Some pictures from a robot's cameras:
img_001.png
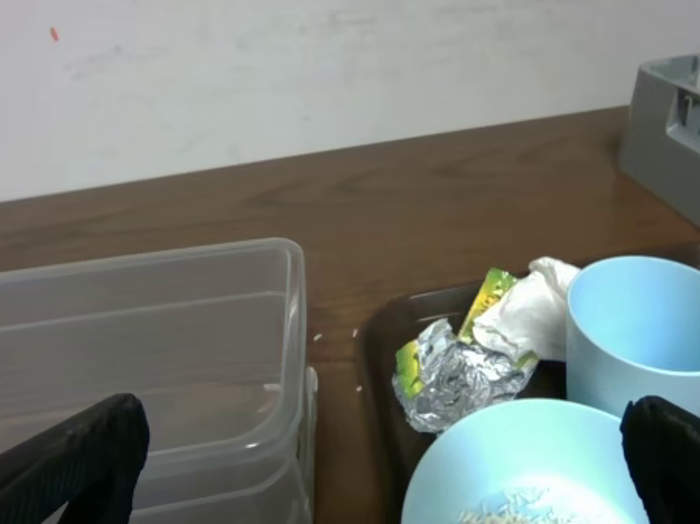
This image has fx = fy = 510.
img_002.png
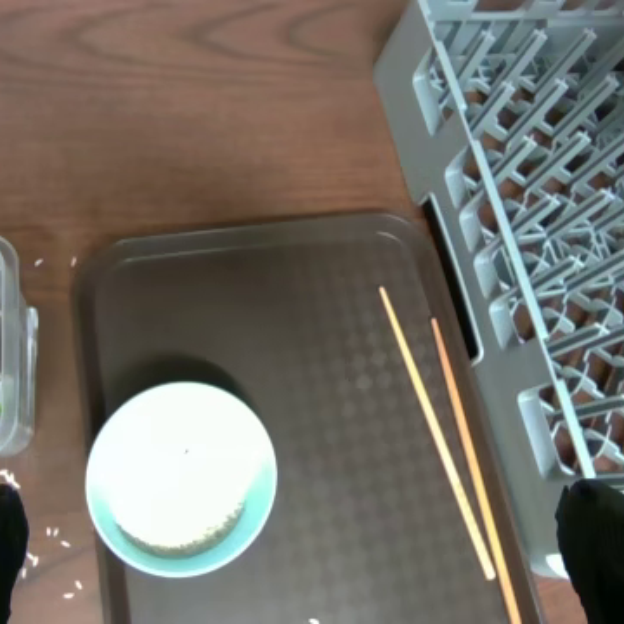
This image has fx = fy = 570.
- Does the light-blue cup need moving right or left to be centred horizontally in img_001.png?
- left
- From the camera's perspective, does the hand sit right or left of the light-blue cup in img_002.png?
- right
